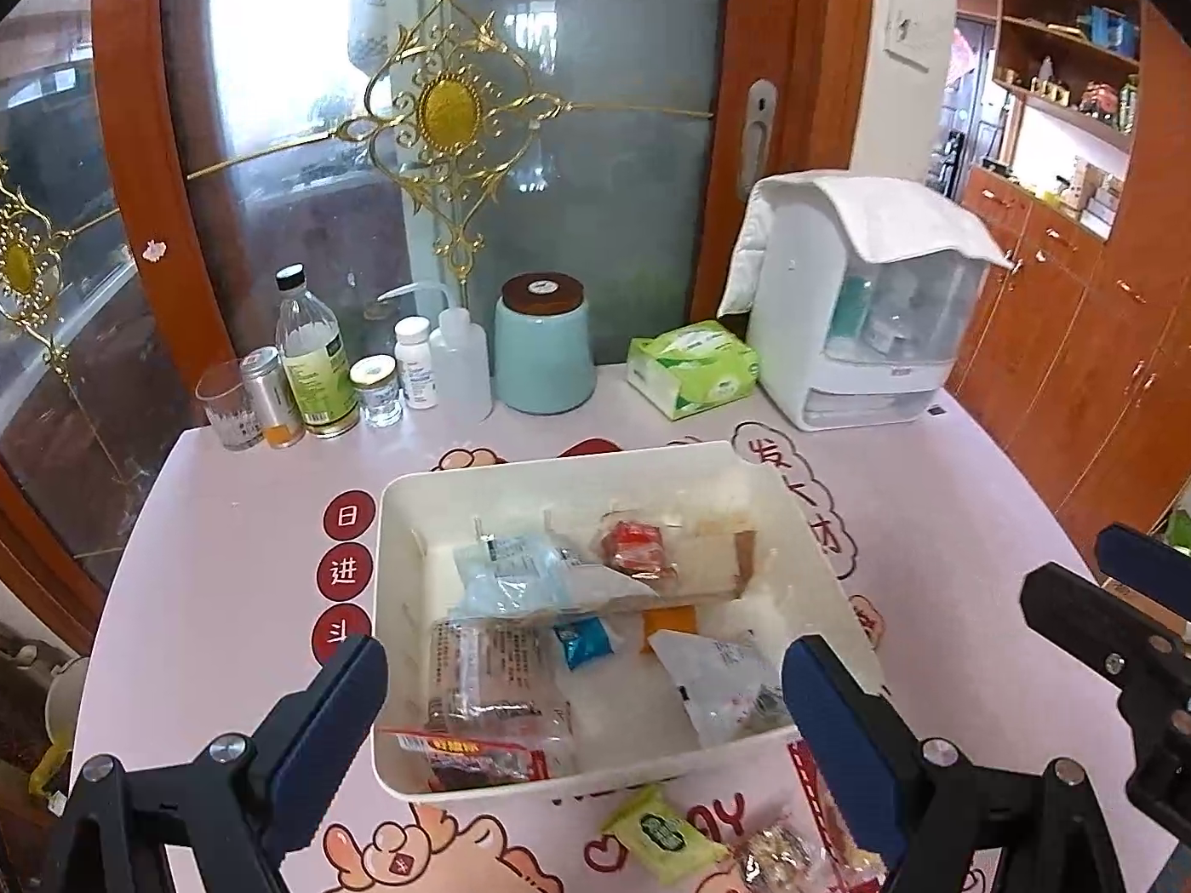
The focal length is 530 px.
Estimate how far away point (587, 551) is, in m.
0.454
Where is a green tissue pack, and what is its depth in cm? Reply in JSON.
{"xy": [697, 368], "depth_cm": 55.6}
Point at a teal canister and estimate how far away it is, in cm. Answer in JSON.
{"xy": [546, 368], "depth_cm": 54.2}
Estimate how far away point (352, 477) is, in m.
0.517
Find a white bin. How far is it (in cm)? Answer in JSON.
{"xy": [631, 725], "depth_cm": 35.1}
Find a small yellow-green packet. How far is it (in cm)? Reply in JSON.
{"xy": [664, 841], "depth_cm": 27.1}
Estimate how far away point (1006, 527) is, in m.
0.485
